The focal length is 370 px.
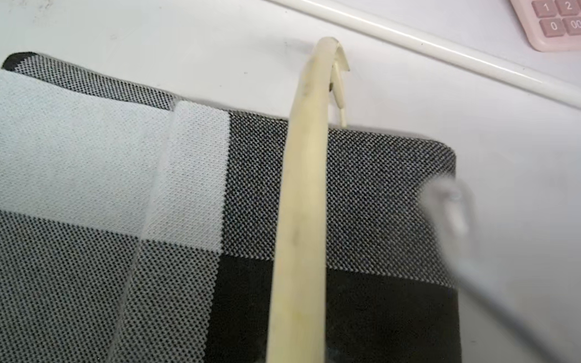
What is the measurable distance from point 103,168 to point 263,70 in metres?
0.121

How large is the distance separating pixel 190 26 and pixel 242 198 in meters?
0.137

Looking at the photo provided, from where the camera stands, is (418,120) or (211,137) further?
(418,120)

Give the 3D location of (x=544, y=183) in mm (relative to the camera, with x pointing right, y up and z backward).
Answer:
(171, -1, -249)

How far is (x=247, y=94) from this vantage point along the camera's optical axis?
0.253 metres

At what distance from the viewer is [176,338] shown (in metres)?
0.187

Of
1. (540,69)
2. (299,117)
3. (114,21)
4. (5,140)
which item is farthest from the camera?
(540,69)

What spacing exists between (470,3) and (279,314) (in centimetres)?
32.4

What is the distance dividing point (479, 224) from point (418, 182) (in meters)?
0.047

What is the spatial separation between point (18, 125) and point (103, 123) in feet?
0.149

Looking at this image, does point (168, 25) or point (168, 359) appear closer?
point (168, 359)

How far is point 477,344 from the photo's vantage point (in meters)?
0.206

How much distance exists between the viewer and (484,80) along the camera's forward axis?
0.279m

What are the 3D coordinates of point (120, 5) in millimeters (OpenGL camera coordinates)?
(-126, 122, -271)

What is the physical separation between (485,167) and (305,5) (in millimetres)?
168

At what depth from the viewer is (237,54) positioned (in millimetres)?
265

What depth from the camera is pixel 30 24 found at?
0.257 metres

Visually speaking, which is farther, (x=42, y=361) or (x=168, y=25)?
(x=168, y=25)

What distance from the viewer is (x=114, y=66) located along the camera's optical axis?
25.1cm

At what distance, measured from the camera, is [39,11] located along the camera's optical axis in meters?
0.262

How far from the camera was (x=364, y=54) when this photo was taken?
0.277m

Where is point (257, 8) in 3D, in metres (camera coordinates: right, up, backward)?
(-0.026, 0.126, -0.283)

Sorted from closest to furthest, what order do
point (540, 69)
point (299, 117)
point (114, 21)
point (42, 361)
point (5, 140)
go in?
point (299, 117) < point (42, 361) < point (5, 140) < point (114, 21) < point (540, 69)
